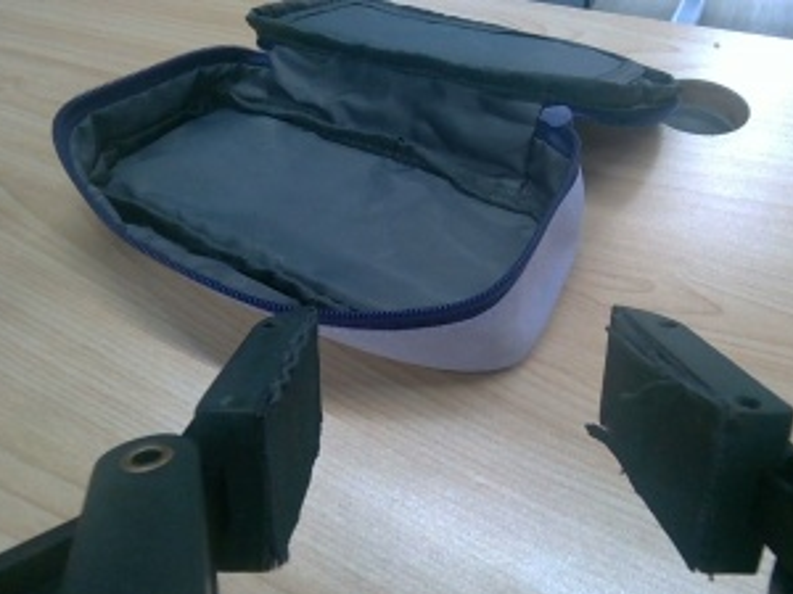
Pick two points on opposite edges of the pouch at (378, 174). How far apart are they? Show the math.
Physical span ≈ 21.5 cm
Edge pixels: (74, 99), (577, 224)
Apparent span = √((577 - 74)² + (224 - 99)²) = 518 px
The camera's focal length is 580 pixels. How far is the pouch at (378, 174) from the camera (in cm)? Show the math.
Depth = focal length × physical span / apparent span = 580 × 21.5 / 518 = 24.1 cm
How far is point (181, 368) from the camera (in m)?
0.21
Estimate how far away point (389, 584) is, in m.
0.17
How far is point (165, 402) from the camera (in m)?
0.21
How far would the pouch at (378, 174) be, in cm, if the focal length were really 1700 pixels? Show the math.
Depth = focal length × physical span / apparent span = 1700 × 21.5 / 518 = 70.6 cm
